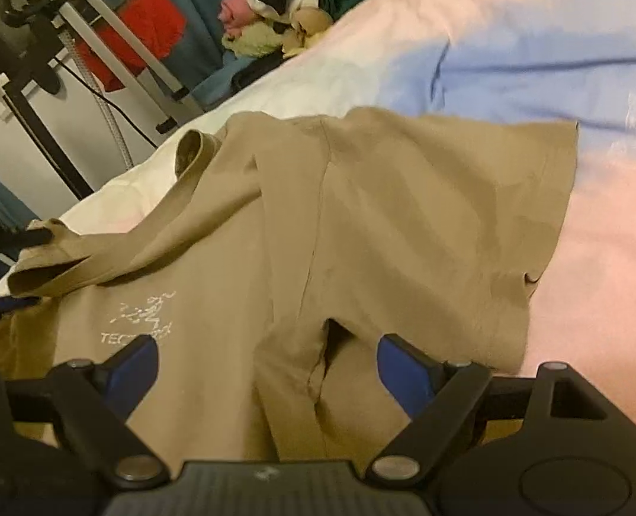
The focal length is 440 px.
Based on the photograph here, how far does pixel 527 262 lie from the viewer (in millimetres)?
201

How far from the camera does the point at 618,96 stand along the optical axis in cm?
23.3

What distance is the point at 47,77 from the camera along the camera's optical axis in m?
1.345

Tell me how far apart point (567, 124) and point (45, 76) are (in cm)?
172.1

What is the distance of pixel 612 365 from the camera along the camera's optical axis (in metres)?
0.152

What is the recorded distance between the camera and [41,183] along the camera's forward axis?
173.5 cm

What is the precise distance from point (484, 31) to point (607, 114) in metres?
0.153

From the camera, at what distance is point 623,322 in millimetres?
160

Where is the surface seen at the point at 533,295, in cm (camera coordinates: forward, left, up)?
(19.4, -10.4, -1.8)

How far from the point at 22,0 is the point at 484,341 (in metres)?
1.146

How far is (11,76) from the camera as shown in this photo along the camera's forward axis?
94.2cm

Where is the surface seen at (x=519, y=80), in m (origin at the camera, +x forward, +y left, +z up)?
(0.292, -0.156, 0.132)

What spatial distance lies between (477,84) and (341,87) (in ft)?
0.437

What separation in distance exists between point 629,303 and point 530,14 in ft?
0.911

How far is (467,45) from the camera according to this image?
1.109 feet

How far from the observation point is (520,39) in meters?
0.307

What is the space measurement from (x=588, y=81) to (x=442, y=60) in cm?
13.5

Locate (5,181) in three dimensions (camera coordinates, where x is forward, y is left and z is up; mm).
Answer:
(1682, 1462, 357)

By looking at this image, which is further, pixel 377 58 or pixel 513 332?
pixel 377 58
